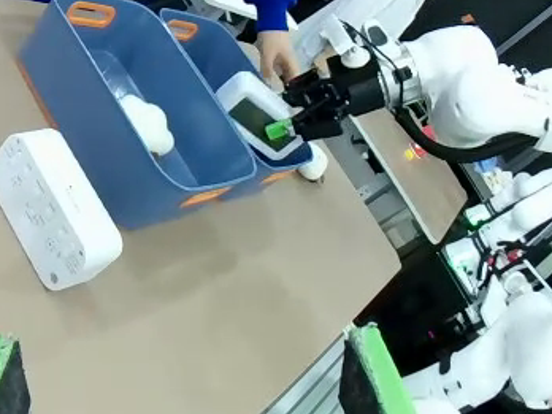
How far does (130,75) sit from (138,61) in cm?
2.4

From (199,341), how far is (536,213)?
5.842ft

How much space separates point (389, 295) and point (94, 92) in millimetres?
1870

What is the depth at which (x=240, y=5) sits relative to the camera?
1.458 metres

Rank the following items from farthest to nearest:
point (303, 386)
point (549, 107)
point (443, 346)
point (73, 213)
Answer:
point (443, 346) → point (303, 386) → point (549, 107) → point (73, 213)

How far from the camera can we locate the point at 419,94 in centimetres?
79.0

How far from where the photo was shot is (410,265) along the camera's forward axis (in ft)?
7.120

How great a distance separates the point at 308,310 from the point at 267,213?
0.530 feet

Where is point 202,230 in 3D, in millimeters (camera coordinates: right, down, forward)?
(-91, 30, 711)

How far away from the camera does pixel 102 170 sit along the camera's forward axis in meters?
0.563

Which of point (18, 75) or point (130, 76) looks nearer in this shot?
point (18, 75)

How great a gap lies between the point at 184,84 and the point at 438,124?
0.349 metres

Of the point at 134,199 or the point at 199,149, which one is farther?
the point at 199,149

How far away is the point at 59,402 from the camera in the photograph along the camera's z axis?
1.370ft

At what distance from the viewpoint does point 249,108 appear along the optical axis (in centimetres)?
78.1

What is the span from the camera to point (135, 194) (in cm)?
54.9

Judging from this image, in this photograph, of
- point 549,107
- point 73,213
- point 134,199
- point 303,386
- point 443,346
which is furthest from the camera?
point 443,346

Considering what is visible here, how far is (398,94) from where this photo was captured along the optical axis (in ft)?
2.582

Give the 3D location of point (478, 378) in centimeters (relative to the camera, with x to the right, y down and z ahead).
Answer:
(37.1, 30.4, 96.7)

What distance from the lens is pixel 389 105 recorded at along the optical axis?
800mm

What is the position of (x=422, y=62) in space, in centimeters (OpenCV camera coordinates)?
(20.8, -19.7, 76.9)

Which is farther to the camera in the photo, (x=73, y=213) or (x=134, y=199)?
(x=134, y=199)

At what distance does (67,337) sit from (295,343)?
352 mm
